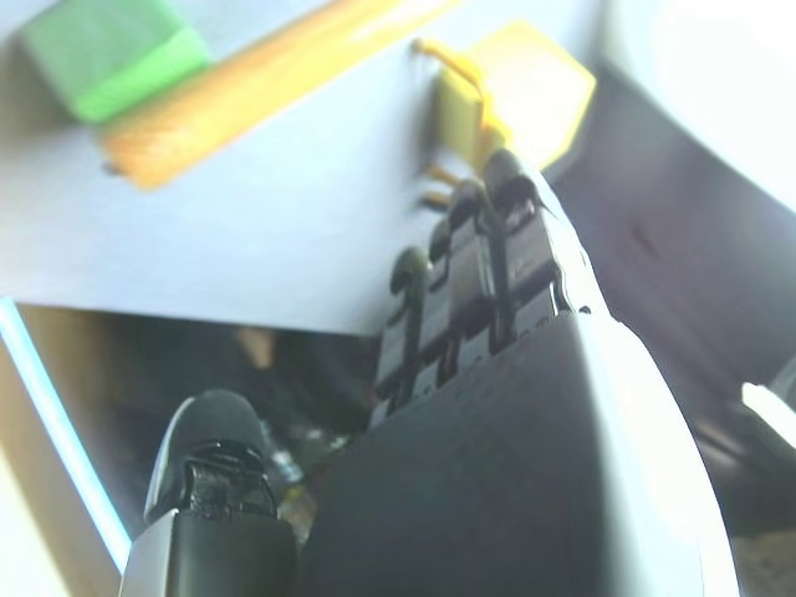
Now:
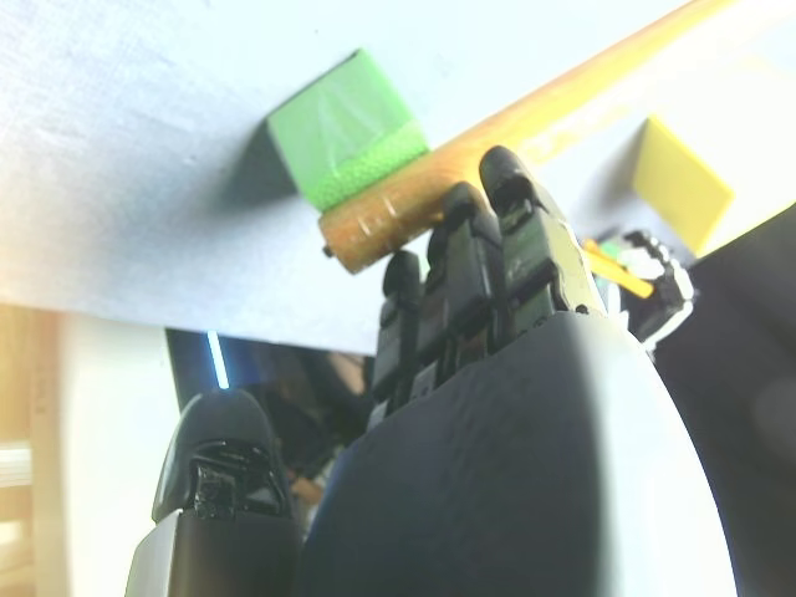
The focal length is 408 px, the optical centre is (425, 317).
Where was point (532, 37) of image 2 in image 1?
out of view
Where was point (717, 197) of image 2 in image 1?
[498, 141]
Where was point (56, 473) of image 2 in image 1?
out of view
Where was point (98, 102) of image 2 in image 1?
out of view
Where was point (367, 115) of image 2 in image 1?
[138, 24]
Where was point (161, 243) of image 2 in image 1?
out of view
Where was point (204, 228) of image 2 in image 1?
out of view
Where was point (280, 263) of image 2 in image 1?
[66, 208]
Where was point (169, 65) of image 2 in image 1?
out of view
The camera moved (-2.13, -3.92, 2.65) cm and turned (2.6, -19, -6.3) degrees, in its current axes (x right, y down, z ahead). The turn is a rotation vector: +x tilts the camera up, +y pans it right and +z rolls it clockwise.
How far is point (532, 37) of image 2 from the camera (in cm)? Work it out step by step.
Same point in image 1: out of view, so can't triangulate
Estimated depth: about 23.7 cm
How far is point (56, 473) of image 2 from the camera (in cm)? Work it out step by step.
Same point in image 1: out of view, so can't triangulate
Estimated depth: about 52.8 cm
